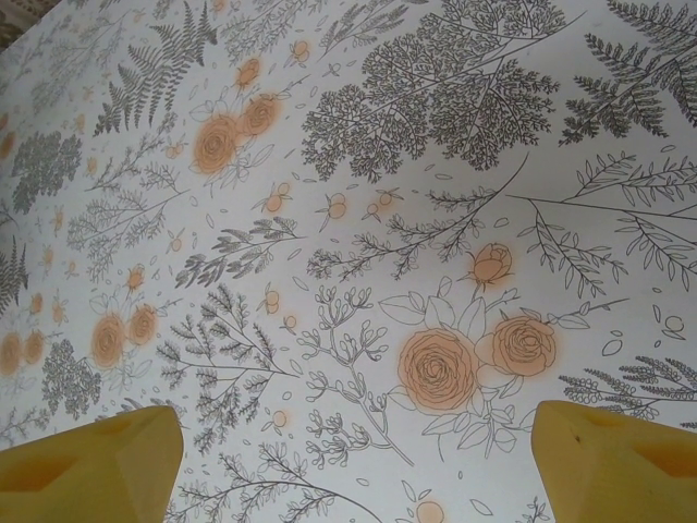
depth of pixel (83, 302) (centimetres) ... 35.0
pixel (558, 106) z distance from camera (centimetres) ... 19.8
estimated depth of pixel (624, 179) (centimetres) ... 17.9
pixel (101, 112) farther than pixel (167, 488) by (centimetres) ... 29.9
measured distance pixel (558, 106) to pixel (50, 192) (centimetres) ... 44.1
closest between pixel (548, 461) and pixel (50, 192) ... pixel (548, 461)
pixel (167, 488)–pixel (101, 112) distance (centimetres) ... 40.0
pixel (83, 302) ↔ pixel (548, 461) distance (centimetres) ... 37.2
